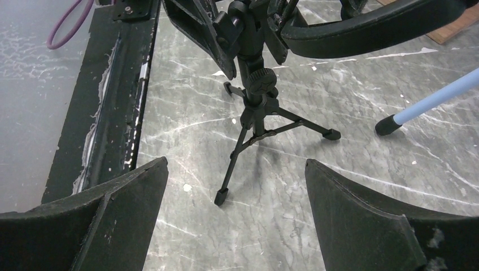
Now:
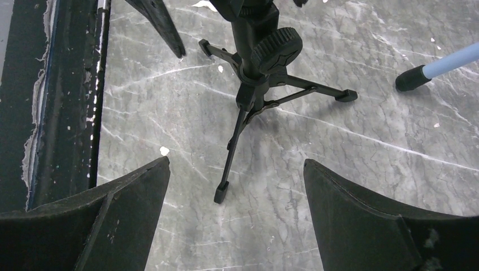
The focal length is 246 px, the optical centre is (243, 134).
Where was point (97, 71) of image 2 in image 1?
[136, 124]
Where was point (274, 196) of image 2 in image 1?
[280, 225]
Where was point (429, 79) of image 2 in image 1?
[399, 125]
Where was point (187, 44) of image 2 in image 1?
[208, 103]
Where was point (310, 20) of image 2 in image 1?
[304, 83]
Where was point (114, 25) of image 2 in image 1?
[151, 90]
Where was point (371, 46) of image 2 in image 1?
[354, 101]
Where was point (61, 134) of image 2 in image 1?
[103, 174]
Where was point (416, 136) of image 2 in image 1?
[397, 172]
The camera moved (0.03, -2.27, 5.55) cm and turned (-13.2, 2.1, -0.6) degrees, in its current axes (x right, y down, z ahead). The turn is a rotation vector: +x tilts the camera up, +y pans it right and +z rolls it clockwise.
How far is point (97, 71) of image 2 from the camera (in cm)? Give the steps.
Same point in image 1: (136, 124)
Lens distortion: small
With the camera's turn undone = (136, 124) rotated by (13.2, -2.1, 0.6) degrees = (121, 64)
Disparity in x = 121 - 97 = 24 px
Pixels from centre = 121 - 243 = -122 px
Depth = (focal length · move right - pixels from centre · move ahead) / disparity = (246 · 0.03 - (-122) · 5.55) / 24 = (7.38 - (-677.1)) / 24 = 684.48 / 24 = 28.5 cm
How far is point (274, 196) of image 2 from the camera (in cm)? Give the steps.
Same point in image 1: (280, 225)
Lens distortion: small
With the camera's turn undone = (280, 225) rotated by (13.2, -2.1, 0.6) degrees = (268, 165)
Disparity in y = 165 - 196 = -31 px
Pixels from centre = 165 - 134 = 31 px
Depth = (focal length · move down - pixels from centre · move ahead) / disparity = (246 · (-2.27) - 31 · 5.55) / (-31) = (-558.42 - 172.05) / (-31) = -730.47 / (-31) = 23.6 cm
